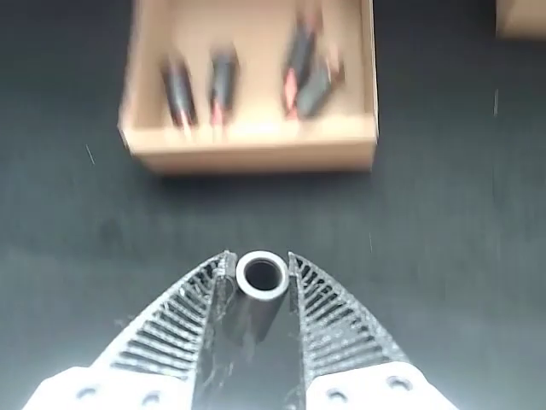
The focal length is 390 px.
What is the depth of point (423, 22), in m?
0.284
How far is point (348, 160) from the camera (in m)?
0.248
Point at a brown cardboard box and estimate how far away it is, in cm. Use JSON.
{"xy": [260, 143], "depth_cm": 23.3}
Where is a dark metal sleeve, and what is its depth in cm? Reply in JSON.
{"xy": [175, 73], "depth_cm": 28.1}
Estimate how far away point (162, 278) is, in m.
0.257
